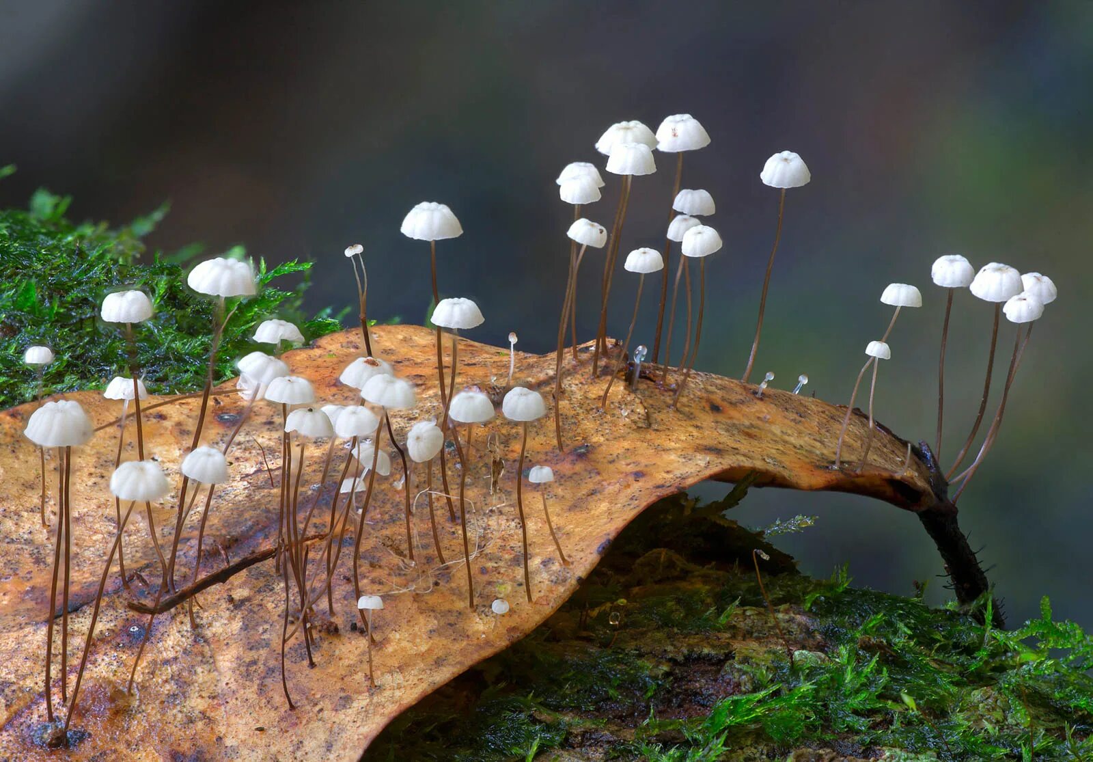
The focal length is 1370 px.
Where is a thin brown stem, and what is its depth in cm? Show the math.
Pixel: (95, 614)
Edges: (65, 732), (130, 502)
Size in the image = sqrt((130 - 65)**2 + (732 - 502)**2) = 239 px
Real size ~ 2.0 cm
Depth = focal length * real size / size in the image = 1370 * 2.0 / 239 = 11.5 cm
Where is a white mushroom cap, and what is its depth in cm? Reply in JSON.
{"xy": [223, 278], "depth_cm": 12.2}
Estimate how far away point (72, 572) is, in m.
0.125
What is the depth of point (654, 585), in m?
0.137
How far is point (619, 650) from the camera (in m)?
0.126
